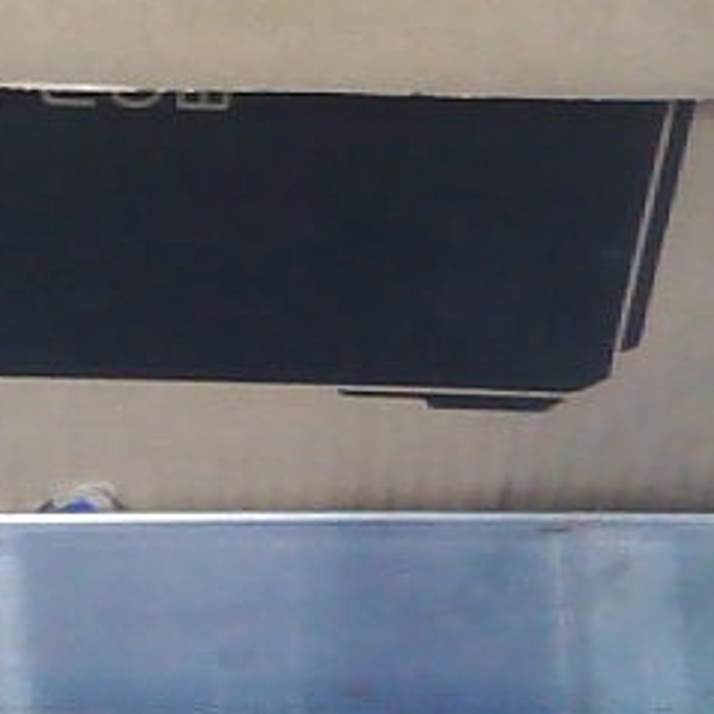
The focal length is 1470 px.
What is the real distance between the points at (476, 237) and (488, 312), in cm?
1.8
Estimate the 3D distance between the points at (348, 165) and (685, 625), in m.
0.141
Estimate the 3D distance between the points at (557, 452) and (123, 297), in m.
0.099
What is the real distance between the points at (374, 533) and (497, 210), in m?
0.082
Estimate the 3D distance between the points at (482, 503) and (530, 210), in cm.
7.4
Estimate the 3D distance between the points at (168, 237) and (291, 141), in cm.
3.1
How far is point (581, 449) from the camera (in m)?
0.310
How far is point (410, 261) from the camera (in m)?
0.286
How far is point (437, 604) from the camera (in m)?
0.327
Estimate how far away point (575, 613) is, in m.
0.329
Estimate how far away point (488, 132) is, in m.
0.271
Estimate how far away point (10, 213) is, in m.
0.280
